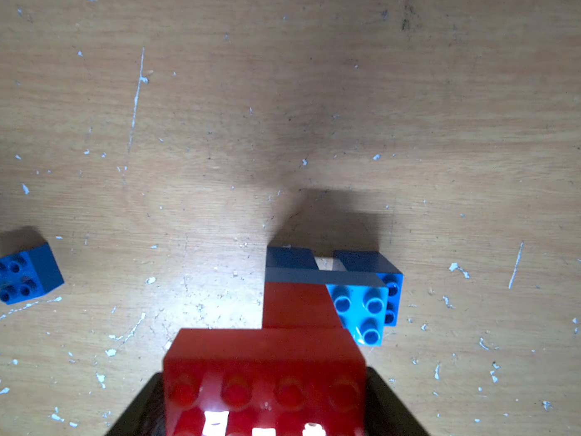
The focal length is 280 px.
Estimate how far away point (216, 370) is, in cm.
7.8
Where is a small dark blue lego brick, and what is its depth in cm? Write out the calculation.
Location: (26, 274)
Endpoints: (18, 253), (32, 298)
Span in the image = √((32 − 18)² + (298 − 253)²) = 47 px
True span ≈ 3.0 cm
Distance from the camera = focal length × true span ÷ span in the image = 280 × 3.0 ÷ 47 = 17.9 cm
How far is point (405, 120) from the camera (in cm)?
17.6
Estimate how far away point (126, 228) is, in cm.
20.0
